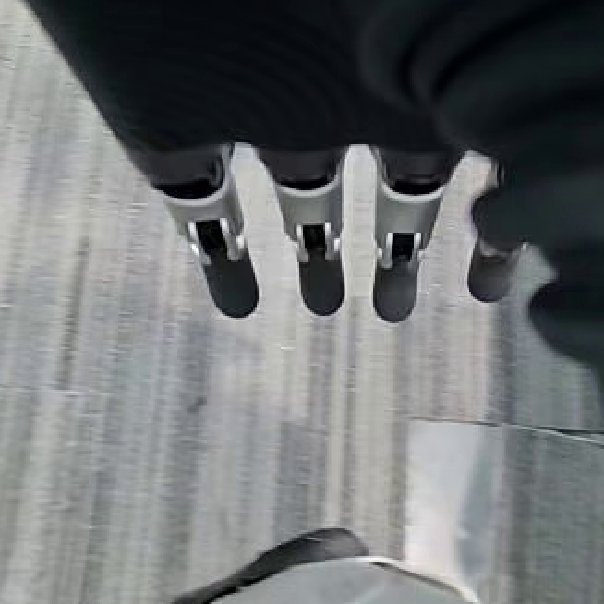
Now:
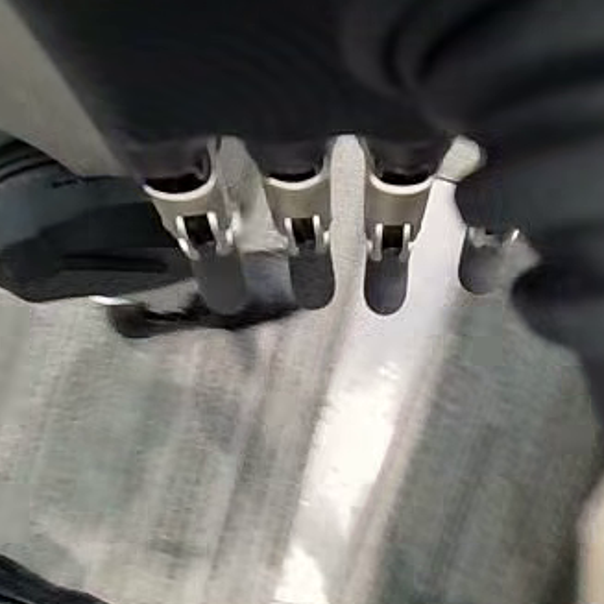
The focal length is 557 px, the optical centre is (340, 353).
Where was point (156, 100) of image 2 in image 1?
on the gripper
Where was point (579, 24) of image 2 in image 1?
on the gripper
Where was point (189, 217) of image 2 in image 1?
on the gripper
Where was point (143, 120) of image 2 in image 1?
on the gripper
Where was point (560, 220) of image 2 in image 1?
on the gripper
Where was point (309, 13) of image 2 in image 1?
on the gripper
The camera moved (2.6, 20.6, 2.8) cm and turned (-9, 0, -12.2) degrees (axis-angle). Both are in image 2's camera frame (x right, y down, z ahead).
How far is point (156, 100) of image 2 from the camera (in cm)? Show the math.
Same point in image 1: it moves with the camera, so can't triangulate
Estimated depth ≈ 7.9 cm
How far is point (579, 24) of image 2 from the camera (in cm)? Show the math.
Same point in image 1: it moves with the camera, so can't triangulate
Estimated depth ≈ 5.0 cm
